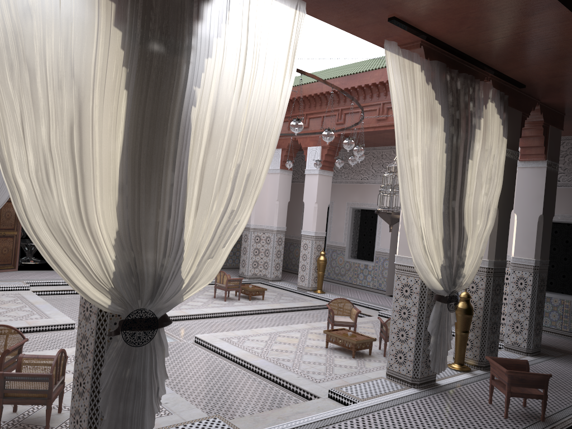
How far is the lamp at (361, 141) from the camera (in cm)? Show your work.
Edges: (362, 120), (361, 161)
Actual size ≈ 32.7 cm
Size in the image = √((362 − 361)² + (161 − 120)²) = 41 px
Focal length ≈ 500 px
Depth = focal length × actual size / size in the image = 500 × 32.7 / 41 = 398.8 cm
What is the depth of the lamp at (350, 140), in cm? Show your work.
Edges: (352, 101), (351, 150)
Actual size ≈ 32.7 cm
Size in the image = √((352 − 351)² + (150 − 101)²) = 49 px
Depth = focal length × actual size / size in the image = 500 × 32.7 / 49 = 333.7 cm
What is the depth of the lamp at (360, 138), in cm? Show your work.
Edges: (360, 121), (359, 160)
Actual size ≈ 28.2 cm
Size in the image = √((360 − 359)² + (160 − 121)²) = 39 px
Depth = focal length × actual size / size in the image = 500 × 28.2 / 39 = 361.5 cm
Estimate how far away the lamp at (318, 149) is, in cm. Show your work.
Edges: (319, 135), (320, 168)
Actual size ≈ 32.6 cm
Size in the image = √((320 − 319)² + (168 − 135)²) = 33 px
Depth = focal length × actual size / size in the image = 500 × 32.6 / 33 = 493.9 cm
